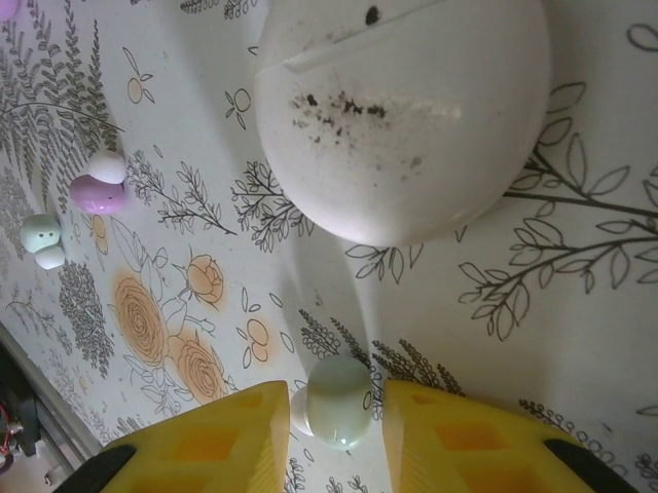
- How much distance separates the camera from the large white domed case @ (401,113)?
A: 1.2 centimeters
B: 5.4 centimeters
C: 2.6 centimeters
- B
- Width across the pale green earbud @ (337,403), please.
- 1.7 centimeters
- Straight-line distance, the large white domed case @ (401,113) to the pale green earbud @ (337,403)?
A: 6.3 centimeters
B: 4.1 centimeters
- A
